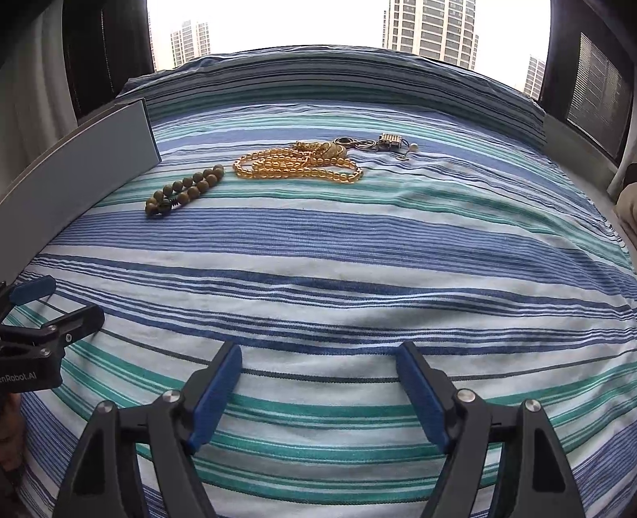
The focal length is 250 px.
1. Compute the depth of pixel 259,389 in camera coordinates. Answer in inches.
That's 4 inches.
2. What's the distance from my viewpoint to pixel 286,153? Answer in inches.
Around 10 inches.
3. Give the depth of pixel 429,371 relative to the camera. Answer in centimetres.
It's roughly 8 centimetres from the lens.
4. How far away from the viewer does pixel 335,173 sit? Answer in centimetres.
Its depth is about 22 centimetres.
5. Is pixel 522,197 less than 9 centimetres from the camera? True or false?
False
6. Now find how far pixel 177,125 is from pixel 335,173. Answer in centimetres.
Approximately 40 centimetres.
